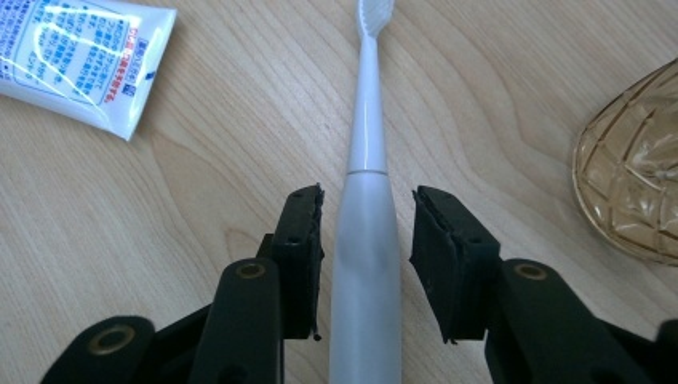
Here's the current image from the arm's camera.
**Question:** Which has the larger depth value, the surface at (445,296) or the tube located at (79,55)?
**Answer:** The tube located at (79,55) is the more distant one.

